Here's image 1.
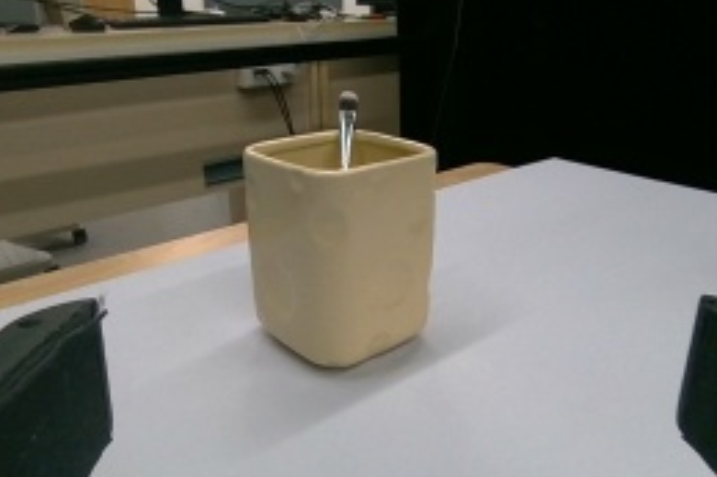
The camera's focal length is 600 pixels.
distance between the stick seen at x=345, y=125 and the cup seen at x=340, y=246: 9.8 cm
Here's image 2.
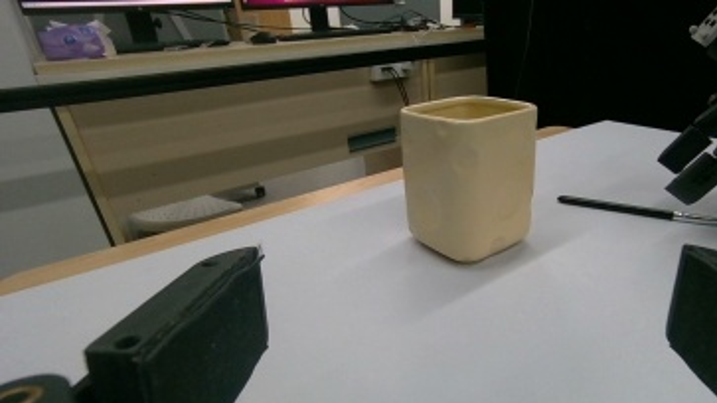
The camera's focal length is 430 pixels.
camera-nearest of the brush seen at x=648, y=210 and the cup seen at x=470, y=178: The cup
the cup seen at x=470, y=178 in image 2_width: 9.8 cm
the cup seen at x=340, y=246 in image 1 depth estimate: 28.1 cm
